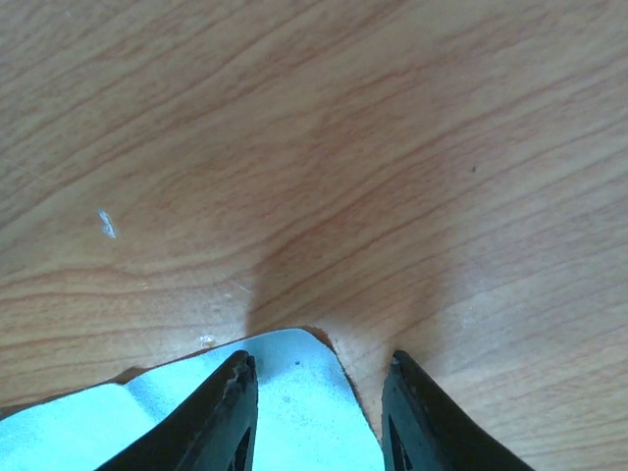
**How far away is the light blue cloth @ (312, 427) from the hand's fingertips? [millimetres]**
approximately 22 millimeters

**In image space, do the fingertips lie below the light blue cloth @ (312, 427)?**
no

